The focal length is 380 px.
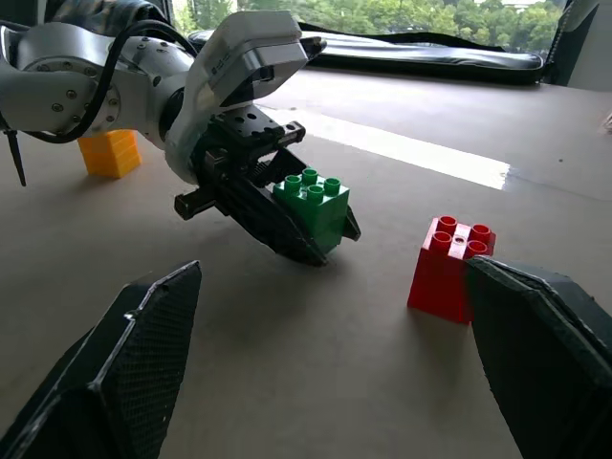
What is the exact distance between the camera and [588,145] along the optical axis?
384 mm

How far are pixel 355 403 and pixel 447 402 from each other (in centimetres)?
3.6

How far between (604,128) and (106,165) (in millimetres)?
531

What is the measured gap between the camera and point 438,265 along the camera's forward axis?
0.178 m

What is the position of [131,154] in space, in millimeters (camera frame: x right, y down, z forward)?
(-142, -63, 319)

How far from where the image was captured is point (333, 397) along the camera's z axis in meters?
0.151

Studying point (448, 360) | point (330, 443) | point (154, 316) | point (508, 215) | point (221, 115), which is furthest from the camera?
point (508, 215)

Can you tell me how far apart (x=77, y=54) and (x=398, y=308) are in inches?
9.22

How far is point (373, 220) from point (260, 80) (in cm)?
11.9

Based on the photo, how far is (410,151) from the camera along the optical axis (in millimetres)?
363

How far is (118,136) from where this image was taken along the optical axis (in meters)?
0.301

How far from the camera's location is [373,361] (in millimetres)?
165

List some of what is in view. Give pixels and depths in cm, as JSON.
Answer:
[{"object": "yellow cube", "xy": [109, 152], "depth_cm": 30.0}]

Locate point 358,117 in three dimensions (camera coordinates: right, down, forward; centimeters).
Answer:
(7.0, -13.3, 45.0)

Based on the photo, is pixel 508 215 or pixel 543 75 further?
pixel 543 75

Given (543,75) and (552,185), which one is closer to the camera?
(552,185)

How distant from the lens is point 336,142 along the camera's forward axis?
379 mm

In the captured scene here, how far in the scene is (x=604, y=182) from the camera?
313 millimetres
